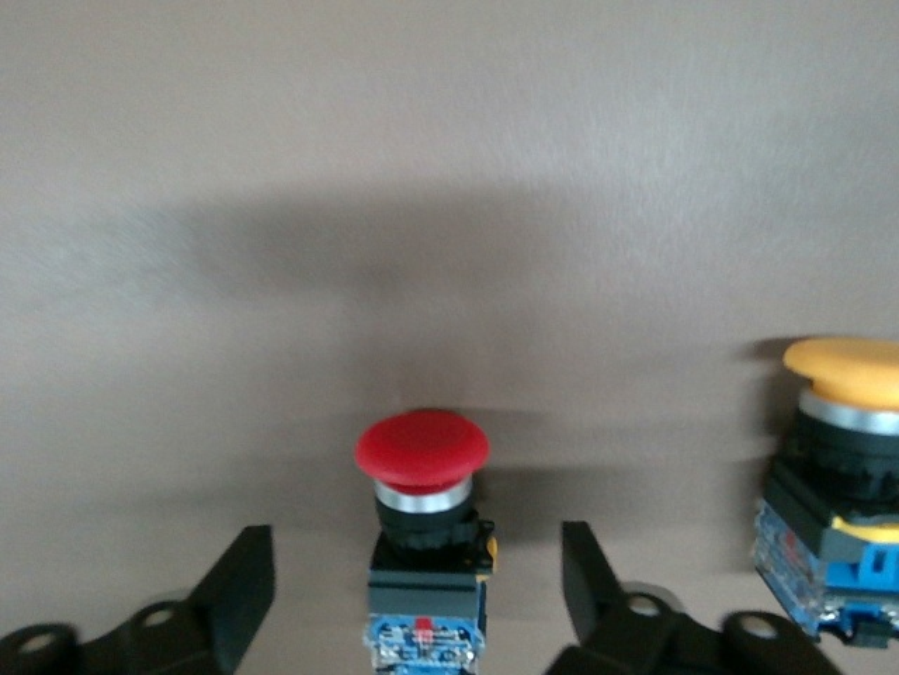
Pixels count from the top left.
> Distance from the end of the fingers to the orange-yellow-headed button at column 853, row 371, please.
12.5 centimeters
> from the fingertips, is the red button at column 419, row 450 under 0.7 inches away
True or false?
false
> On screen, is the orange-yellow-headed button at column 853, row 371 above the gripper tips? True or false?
true
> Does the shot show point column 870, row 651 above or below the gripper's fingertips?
below
